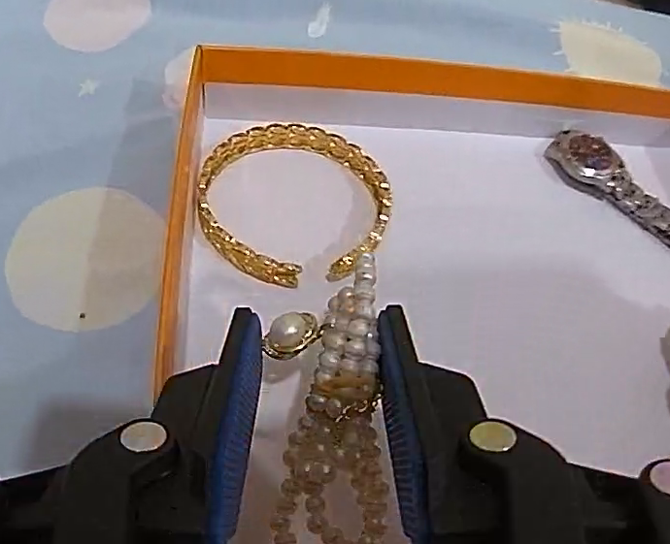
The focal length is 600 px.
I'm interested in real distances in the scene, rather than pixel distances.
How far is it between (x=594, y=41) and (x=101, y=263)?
246 millimetres

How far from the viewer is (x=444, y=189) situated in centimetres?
19.8

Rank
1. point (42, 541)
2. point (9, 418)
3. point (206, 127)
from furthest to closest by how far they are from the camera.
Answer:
point (206, 127) > point (9, 418) > point (42, 541)

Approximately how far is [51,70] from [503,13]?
0.205 m

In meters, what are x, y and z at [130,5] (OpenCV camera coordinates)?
(-0.087, -0.110, 0.224)

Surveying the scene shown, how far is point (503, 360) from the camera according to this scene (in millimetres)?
169

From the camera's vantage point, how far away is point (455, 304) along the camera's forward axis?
176mm

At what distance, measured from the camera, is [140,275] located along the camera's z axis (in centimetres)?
16.4

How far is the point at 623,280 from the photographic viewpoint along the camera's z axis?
190mm

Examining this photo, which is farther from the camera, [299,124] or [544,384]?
[299,124]

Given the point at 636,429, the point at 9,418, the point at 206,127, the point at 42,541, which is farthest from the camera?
the point at 206,127

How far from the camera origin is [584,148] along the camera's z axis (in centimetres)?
20.9

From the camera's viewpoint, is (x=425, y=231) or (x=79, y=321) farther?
(x=425, y=231)

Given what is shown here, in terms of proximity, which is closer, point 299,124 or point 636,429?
point 636,429

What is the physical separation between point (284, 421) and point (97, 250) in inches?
2.87

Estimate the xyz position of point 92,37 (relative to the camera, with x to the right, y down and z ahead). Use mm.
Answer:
(-97, -91, 211)

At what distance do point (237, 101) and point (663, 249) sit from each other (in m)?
0.163

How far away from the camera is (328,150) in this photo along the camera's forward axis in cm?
19.4

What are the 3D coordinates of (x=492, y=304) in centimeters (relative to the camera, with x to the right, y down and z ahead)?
(4.8, 1.1, 17.8)

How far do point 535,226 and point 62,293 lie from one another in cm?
15.2

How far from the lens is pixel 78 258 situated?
0.536ft

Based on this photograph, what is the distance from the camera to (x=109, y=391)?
14.6cm
